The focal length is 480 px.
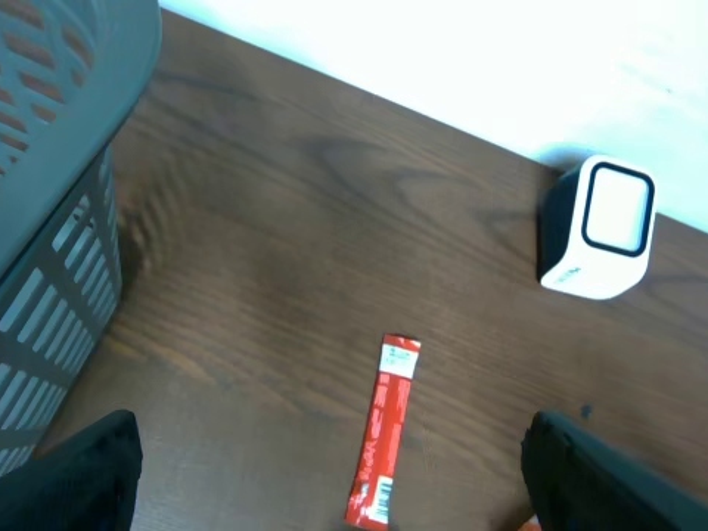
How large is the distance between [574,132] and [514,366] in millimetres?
264

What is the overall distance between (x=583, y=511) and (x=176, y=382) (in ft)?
1.16

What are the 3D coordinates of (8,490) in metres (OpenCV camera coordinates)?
(-0.045, 0.029, 0.060)

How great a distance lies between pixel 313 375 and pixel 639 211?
0.35 metres

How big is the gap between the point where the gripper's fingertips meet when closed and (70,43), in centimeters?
20.9

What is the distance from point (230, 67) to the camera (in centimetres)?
50.2

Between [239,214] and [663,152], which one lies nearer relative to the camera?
[239,214]

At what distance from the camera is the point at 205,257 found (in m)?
0.42

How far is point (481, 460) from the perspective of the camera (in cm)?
42.3

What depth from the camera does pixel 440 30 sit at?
0.46m

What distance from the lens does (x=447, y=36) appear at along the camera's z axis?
1.522 feet

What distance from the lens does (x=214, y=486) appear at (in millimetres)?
357

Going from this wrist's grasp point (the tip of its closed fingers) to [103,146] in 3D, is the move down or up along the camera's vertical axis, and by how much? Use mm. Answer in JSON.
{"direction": "up", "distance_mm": 70}

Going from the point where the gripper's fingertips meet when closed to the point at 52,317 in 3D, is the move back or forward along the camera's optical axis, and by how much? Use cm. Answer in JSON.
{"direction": "forward", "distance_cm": 13.4}

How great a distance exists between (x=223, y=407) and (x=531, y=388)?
28.6 cm

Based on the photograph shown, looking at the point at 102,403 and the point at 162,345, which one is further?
the point at 162,345

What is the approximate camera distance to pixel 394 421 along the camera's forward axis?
16.16 inches

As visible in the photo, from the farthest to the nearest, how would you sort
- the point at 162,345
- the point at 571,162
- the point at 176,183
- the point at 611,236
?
the point at 571,162 → the point at 611,236 → the point at 176,183 → the point at 162,345

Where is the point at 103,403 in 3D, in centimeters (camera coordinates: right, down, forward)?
(-19.2, 10.6, 35.6)

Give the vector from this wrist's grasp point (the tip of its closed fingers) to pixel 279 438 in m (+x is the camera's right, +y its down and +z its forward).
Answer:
(-0.055, 0.106, 0.288)

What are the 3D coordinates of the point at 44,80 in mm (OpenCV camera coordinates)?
(-152, -91, 227)

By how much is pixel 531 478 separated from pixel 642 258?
17.84 inches

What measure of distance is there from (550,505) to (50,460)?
8.3cm

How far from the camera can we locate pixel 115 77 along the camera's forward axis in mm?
148

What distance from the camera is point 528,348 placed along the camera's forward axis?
1.568 ft

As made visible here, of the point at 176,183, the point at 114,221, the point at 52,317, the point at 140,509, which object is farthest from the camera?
the point at 176,183

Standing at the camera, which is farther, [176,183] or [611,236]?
[611,236]
